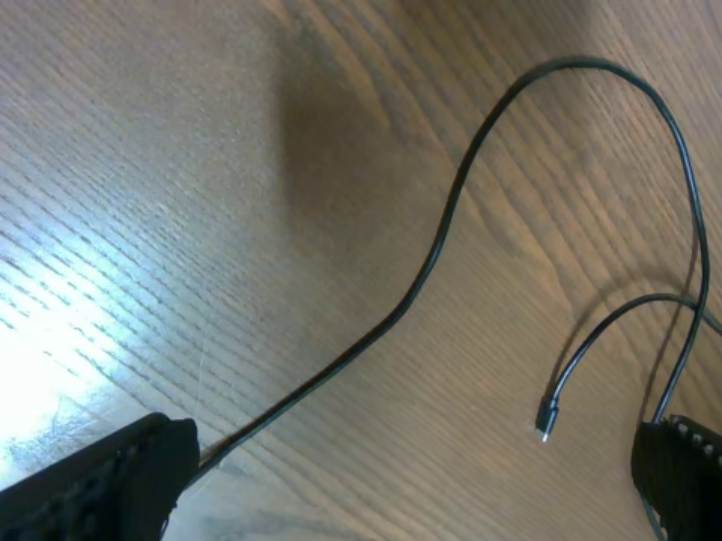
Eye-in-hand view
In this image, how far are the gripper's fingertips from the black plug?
24.3 centimeters from the fingertips.
